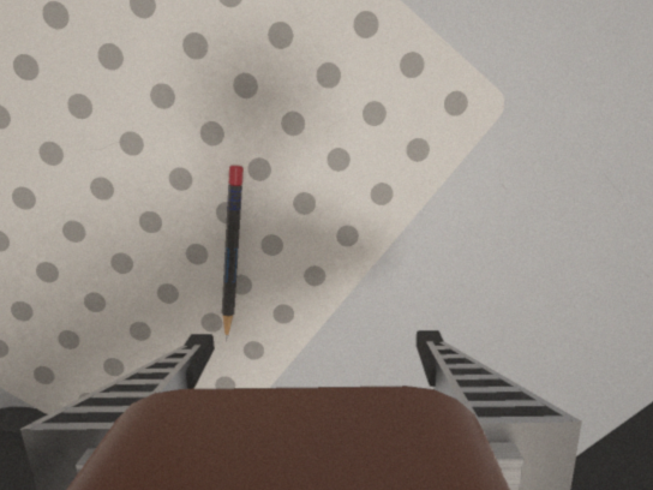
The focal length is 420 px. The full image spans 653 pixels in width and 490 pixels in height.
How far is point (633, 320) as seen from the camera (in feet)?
0.990

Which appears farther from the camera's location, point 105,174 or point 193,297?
point 193,297

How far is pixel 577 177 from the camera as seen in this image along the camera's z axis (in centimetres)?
27.2

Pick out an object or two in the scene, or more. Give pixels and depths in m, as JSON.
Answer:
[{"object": "pencil", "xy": [232, 245], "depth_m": 0.276}]

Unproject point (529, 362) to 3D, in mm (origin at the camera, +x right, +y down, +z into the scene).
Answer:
(150, 86, 312)

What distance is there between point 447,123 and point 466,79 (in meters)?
0.027

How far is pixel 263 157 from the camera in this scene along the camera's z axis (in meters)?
0.268

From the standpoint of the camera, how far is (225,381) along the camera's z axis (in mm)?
315

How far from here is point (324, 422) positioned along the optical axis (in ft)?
0.258

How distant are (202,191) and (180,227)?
0.094 feet

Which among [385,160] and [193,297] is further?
[193,297]

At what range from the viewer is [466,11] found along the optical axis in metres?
0.244

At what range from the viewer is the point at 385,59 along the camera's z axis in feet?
0.823

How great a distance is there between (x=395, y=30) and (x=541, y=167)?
127 millimetres

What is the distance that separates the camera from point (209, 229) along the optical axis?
0.282 m

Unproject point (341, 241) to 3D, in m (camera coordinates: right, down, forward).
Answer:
(0.010, -0.002, 0.284)

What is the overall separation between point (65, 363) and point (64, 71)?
0.198m
